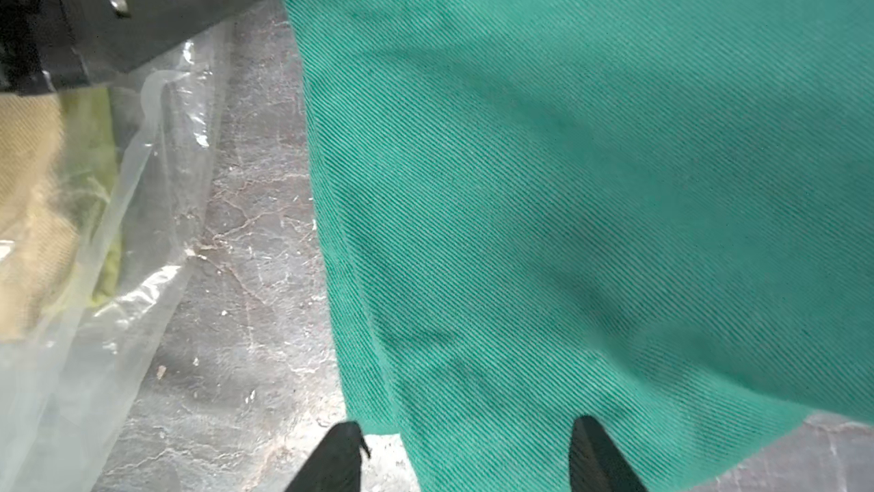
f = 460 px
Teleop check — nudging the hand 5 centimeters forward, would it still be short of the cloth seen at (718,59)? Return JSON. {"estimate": true}
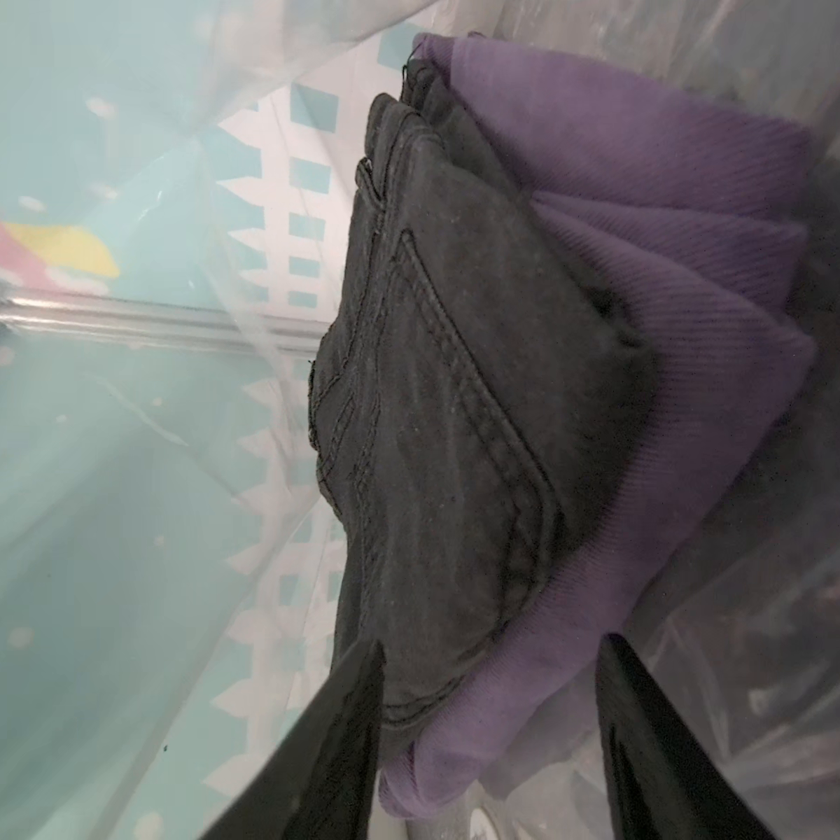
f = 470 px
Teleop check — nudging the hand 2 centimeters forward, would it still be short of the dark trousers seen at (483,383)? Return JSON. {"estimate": true}
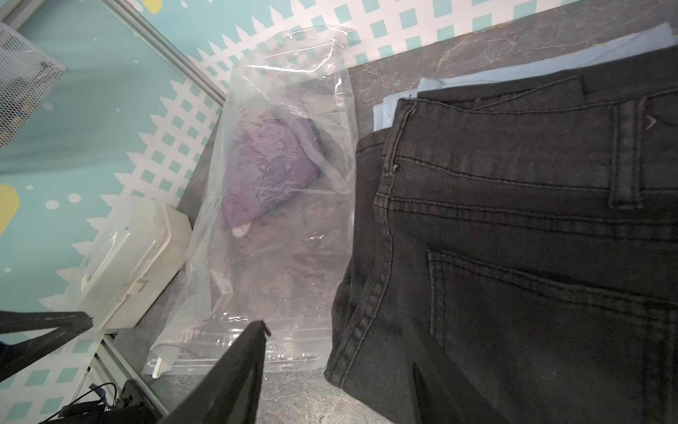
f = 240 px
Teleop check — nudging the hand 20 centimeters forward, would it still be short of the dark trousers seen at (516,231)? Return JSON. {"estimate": false}
